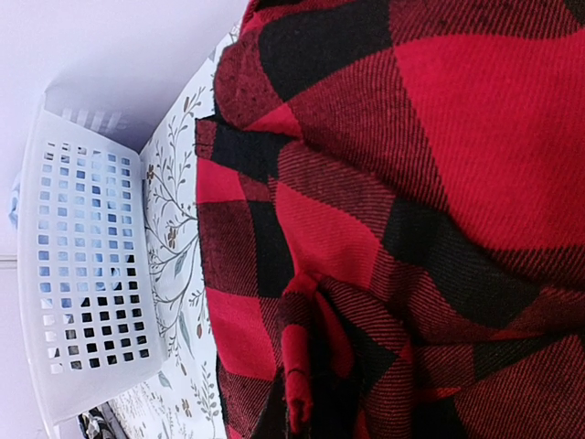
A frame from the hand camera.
Looking at pixel column 201, row 347 and pixel column 366, row 311, the camera sits closer to pixel column 366, row 311.
Looking at pixel column 367, row 367 and pixel column 70, row 45, the camera sits closer to pixel column 367, row 367.
Looking at pixel column 355, row 305 and pixel column 153, row 90, the camera sits closer to pixel column 355, row 305.
Relative to the camera, pixel column 432, row 309 sits at a depth of 0.07 meters.
Pixel column 153, row 90 lies at a distance from pixel column 366, row 311 of about 0.24 meters.
The segment joining pixel column 367, row 367 and pixel column 70, row 45 has a length of 0.24 meters.
